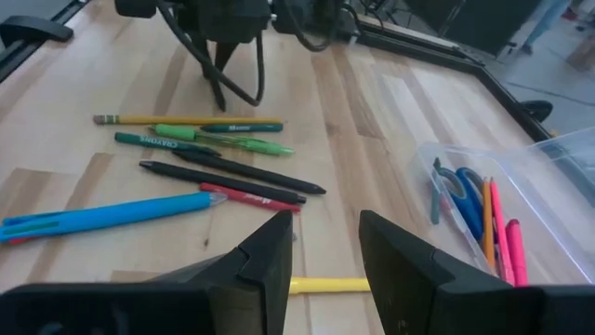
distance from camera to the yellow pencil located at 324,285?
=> Close to 8.8 inches.
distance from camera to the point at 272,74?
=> Close to 16.5 inches.
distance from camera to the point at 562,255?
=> Close to 13.3 inches.
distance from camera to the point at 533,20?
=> Close to 148.8 inches.
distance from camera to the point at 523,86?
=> Close to 125.9 inches.
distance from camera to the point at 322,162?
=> Close to 12.8 inches.
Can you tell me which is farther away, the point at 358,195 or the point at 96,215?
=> That's the point at 358,195.
